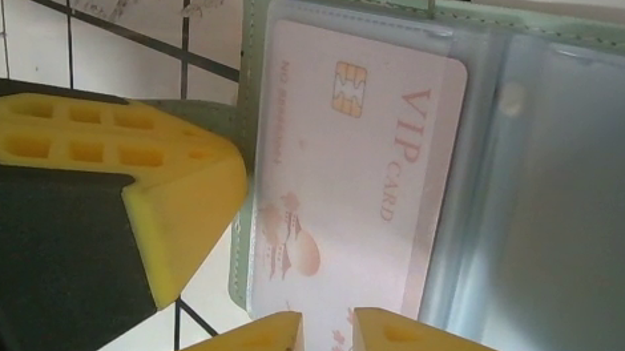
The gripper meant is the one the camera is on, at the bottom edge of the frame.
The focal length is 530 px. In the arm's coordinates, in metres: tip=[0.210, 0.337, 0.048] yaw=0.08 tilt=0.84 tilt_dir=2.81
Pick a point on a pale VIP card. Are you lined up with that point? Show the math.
Pale VIP card: at (353, 177)
Spot straight below the gripper: (426, 284)
Offset right in the image: about -0.020 m
Offset up in the image: about 0.021 m
Image right, in the arm's axes = (cos(yaw), sin(yaw)) = (cos(0.08), sin(0.08)) = (0.997, 0.080)
Image up, in the arm's axes = (-sin(yaw), cos(yaw)) = (-0.080, 0.997)
Move = offset right * image right + offset up * image up = -0.020 * (0.997, 0.080) + 0.021 * (-0.080, 0.997) = (-0.022, 0.019) m
Target = tip + move = (0.210, 0.337) + (-0.022, 0.019) = (0.188, 0.356) m
Length of the move = sqrt((-0.022)^2 + 0.019^2) = 0.029 m
Lined up (within 0.02 m)? 0.029 >= 0.02, so no
